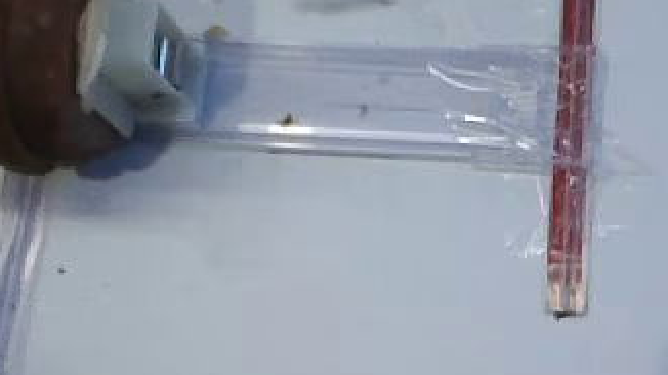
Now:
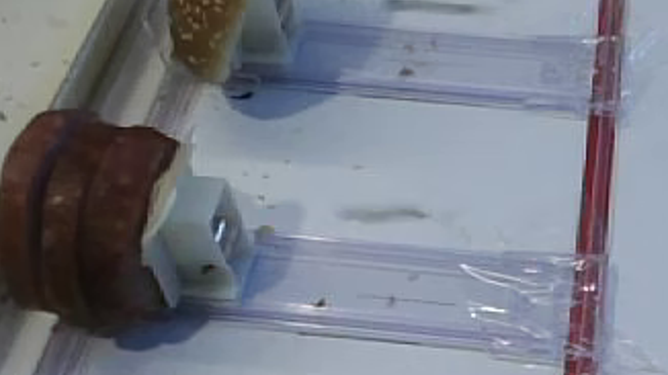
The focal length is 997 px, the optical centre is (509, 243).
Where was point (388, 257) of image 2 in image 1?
[354, 57]
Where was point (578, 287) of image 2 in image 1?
[564, 86]
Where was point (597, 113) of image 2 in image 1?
out of view
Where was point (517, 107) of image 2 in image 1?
out of view
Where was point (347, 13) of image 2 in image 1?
out of view
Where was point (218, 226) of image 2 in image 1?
[160, 51]
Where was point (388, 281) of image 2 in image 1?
[357, 86]
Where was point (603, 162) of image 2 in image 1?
out of view
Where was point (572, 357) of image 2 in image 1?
[560, 166]
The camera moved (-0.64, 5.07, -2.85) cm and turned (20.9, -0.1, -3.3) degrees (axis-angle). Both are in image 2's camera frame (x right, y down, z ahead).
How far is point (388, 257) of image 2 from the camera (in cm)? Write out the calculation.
Same point in image 1: (354, 57)
Lens distortion: small
With the camera's turn undone = (354, 57) rotated by (-20.9, 0.1, 3.3) degrees = (357, 416)
Parallax in y = 416 - 257 = 159 px
Pixels from centre = 416 - 243 = 173 px
Depth = (focal length * move down - pixels from centre * move ahead) / parallax = (997 * 5.07 - 173 * (-2.85)) / 159 = (5054.79 - (-493.05)) / 159 = 5547.84 / 159 = 34.9 cm
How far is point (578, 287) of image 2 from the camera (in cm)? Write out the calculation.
Same point in image 1: (564, 86)
Lens distortion: small
With the camera's turn undone = (564, 86) rotated by (-20.9, 0.1, 3.3) degrees = (565, 457)
Parallax in y = 457 - 287 = 170 px
Pixels from centre = 457 - 243 = 214 px
Depth = (focal length * move down - pixels from centre * move ahead) / parallax = (997 * 5.07 - 214 * (-2.85)) / 170 = (5054.79 - (-609.9)) / 170 = 5664.69 / 170 = 33.3 cm
